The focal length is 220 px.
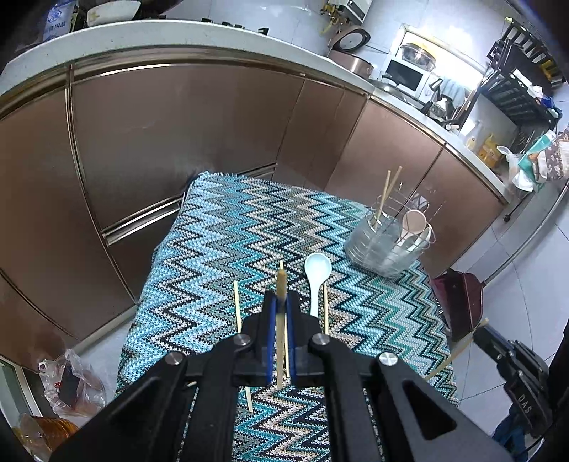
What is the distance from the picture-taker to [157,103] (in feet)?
0.879

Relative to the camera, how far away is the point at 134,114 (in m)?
0.250

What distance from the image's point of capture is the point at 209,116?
14.89 inches

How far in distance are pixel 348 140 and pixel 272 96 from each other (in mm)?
733

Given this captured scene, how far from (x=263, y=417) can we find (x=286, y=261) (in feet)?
0.840

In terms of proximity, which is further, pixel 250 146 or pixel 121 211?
pixel 250 146

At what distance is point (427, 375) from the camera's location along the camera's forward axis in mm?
282

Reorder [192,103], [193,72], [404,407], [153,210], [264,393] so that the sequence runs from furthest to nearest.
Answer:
[153,210], [192,103], [193,72], [264,393], [404,407]

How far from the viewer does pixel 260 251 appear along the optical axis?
1.237ft

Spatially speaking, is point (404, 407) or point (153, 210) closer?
point (404, 407)

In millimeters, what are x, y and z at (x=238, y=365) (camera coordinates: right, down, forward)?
(-15, 46, 69)

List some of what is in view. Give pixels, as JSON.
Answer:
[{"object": "chopstick", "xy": [281, 284]}]

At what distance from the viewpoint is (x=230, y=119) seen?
429mm

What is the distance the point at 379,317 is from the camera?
351 millimetres

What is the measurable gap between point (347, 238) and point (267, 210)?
0.576 ft

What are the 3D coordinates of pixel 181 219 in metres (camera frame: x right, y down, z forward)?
(-0.186, -0.036, 0.374)

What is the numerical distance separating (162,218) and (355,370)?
1.642ft

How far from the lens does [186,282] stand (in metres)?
0.299
